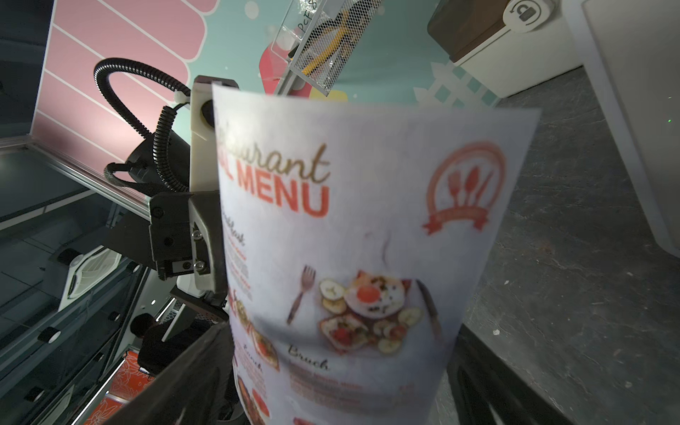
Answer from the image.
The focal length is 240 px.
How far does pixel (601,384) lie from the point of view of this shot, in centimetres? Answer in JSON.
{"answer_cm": 19.8}
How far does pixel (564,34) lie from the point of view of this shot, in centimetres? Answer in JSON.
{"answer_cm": 33.8}
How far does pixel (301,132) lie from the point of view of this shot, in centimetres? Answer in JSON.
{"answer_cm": 5.1}
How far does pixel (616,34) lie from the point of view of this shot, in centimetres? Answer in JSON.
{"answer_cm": 15.5}
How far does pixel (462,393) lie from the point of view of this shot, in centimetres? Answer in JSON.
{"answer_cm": 7.4}
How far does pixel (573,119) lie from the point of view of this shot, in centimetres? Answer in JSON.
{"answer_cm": 34.2}
